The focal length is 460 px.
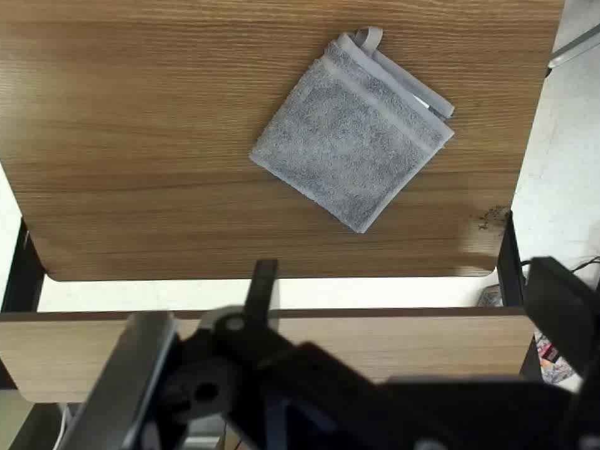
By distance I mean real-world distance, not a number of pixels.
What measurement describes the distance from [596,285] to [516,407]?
1.770 meters

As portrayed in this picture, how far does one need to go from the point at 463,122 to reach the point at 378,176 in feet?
0.379

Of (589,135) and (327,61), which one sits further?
(589,135)

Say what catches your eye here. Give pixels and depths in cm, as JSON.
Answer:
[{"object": "cloth", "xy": [352, 133], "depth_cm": 52.8}, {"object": "desk", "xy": [133, 137], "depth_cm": 55.1}]

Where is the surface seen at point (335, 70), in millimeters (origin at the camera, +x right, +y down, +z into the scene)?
(38, -165, 491)

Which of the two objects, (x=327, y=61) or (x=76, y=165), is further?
(x=76, y=165)

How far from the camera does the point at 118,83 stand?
1.696 feet

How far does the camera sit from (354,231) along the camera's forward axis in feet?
1.933

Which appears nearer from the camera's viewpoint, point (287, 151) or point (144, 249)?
point (287, 151)

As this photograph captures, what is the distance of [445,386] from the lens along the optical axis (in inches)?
3.74

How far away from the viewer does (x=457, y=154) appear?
54.3 centimetres

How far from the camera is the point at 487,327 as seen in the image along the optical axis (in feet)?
1.712

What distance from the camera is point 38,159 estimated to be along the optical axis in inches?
22.54

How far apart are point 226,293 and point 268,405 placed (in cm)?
142.7

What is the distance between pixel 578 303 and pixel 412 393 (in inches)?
2.66

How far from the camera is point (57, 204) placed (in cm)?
60.7

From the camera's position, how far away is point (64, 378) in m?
0.594

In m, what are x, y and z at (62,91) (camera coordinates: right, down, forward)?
(-0.259, -0.147, 0.524)
